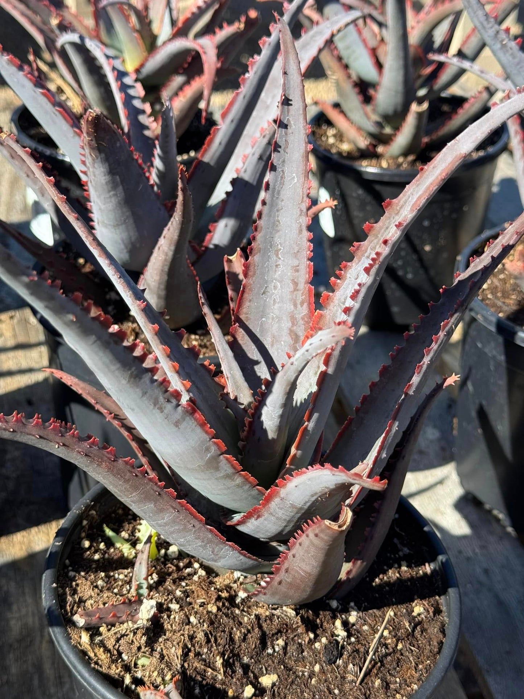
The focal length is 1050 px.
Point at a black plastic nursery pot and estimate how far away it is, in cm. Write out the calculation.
Position in the image: (419, 240)
Edges: (324, 242), (485, 209)
Span in the image = sqrt((485 - 324)**2 + (242 - 209)**2) = 164 px
Physical span ~ 14.0 cm
Depth = focal length * physical span / span in the image = 1050 * 14.0 / 164 = 89.6 cm
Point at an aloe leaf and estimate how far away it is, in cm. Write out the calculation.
Position in the image: (279, 238)
Edges: (256, 386), (284, 23)
Span in the image = sqrt((284 - 256)**2 + (386 - 23)**2) = 364 px
Physical span ~ 19.5 cm
Depth = focal length * physical span / span in the image = 1050 * 19.5 / 364 = 56.2 cm
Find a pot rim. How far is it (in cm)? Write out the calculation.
Position in the image: (407, 172)
Edges: (317, 157), (503, 152)
Span in the image = sqrt((503 - 317)**2 + (157 - 152)**2) = 186 px
Physical span ~ 15.3 cm
Depth = focal length * physical span / span in the image = 1050 * 15.3 / 186 = 86.4 cm
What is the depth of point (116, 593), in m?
0.577
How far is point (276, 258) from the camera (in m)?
0.562
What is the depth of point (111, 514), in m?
0.612
